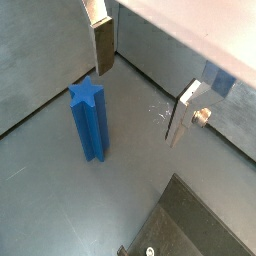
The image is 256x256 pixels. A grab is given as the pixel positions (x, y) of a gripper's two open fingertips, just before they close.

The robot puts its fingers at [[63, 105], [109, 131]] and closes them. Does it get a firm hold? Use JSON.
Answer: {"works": true}

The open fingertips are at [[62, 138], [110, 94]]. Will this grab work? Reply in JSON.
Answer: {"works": true}

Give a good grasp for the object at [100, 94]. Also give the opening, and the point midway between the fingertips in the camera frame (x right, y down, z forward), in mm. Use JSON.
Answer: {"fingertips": [[67, 122], [113, 106]], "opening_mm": 64, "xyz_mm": [-46, -15, 212]}

